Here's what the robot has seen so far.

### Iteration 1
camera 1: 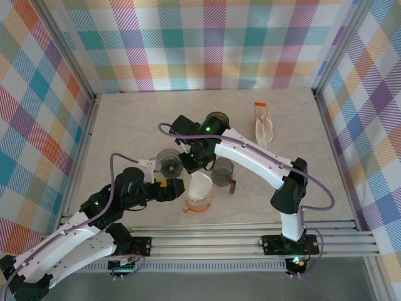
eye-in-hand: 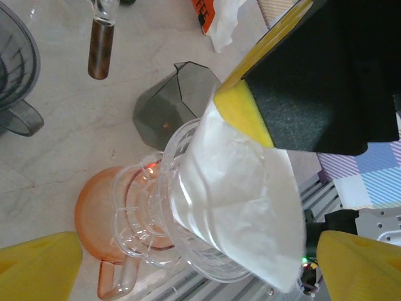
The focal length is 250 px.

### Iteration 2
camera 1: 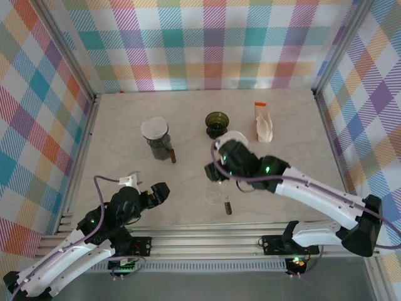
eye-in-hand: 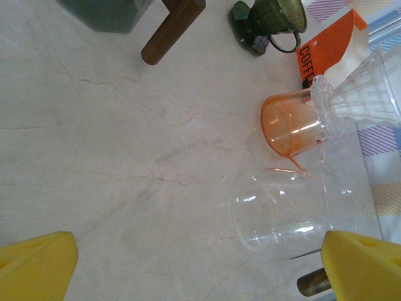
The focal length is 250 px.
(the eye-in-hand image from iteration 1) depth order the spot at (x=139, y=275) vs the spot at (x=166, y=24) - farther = The spot at (x=166, y=24).
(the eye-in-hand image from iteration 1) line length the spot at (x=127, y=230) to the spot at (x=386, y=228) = 36.0 cm.
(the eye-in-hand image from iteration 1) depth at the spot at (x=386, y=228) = 34.3 cm.
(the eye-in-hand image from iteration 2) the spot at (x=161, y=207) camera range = 23.3 cm.
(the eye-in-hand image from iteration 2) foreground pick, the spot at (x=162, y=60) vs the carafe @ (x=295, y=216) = The spot at (x=162, y=60).
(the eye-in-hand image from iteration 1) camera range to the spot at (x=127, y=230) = 18.4 cm.
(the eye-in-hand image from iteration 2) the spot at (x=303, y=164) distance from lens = 44.6 cm.
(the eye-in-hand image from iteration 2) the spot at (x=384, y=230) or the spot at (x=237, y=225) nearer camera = The spot at (x=237, y=225).
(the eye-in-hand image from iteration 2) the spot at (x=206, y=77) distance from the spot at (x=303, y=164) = 25.1 cm.
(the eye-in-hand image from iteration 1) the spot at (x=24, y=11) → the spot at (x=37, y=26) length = 1.8 cm.
